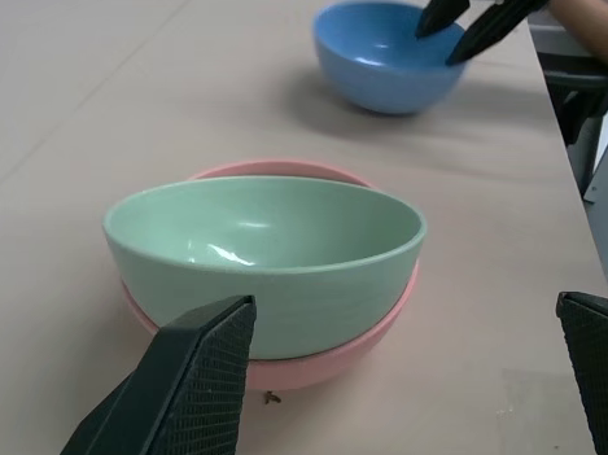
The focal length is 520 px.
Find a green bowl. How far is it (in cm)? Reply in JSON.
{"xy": [263, 256], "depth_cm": 27.2}
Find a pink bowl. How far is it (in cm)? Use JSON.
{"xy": [336, 359], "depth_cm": 20.3}
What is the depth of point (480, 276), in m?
0.311
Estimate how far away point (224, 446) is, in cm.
8.2
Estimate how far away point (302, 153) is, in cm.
38.7
